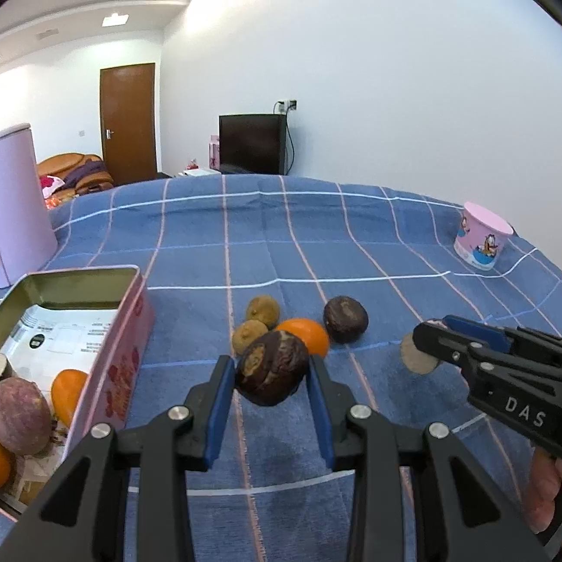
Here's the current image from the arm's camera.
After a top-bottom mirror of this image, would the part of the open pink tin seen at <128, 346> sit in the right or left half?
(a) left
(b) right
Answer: a
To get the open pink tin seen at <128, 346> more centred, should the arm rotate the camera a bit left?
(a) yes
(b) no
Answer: a
